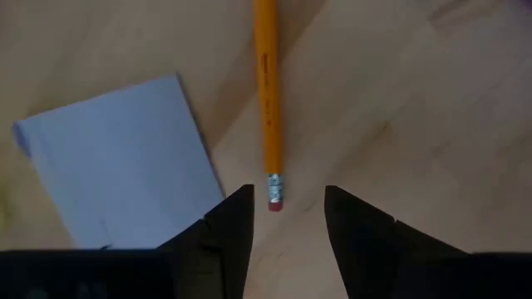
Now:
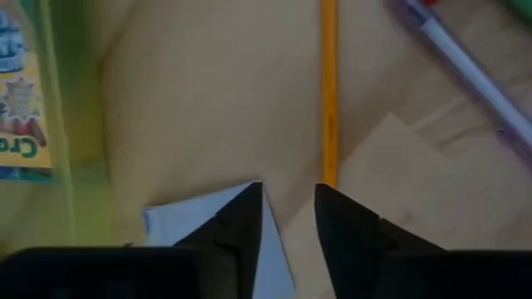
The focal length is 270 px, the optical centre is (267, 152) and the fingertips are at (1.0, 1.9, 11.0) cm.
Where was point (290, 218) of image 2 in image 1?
[222, 134]
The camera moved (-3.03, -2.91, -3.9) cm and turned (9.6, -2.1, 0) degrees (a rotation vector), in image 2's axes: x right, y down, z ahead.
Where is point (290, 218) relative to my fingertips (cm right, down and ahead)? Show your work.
Match in image 1: (222, 134)
Lens distortion: small
Corrected for the turn = (222, 134) rotated by (-9.6, 2.1, 0) degrees = (232, 179)
Parallax in x = 232 − 290 = -58 px
Pixels from centre = 232 − 267 = -35 px
Depth = (focal length × move right − pixels from centre × move ahead) / parallax = (270 × (-3.03) − (-35) × (-3.9)) / (-58) = (-818.1 − 136.5) / (-58) = -954.6 / (-58) = 16.5 cm
Right of the camera = (x − centre x) × depth / focal length = (290 − 267) × 16.5 / 270 = 1.4 cm
Down from the camera = (y − centre y) × depth / focal length = (218 − 152) × 16.5 / 270 = 4.0 cm
Offset = (right, down, depth) − fingertips = (1.4, 4.0, 16.5) − (1.0, 1.9, 11.0) = (0.4, 2.1, 5.5) cm
Between the fingers? no
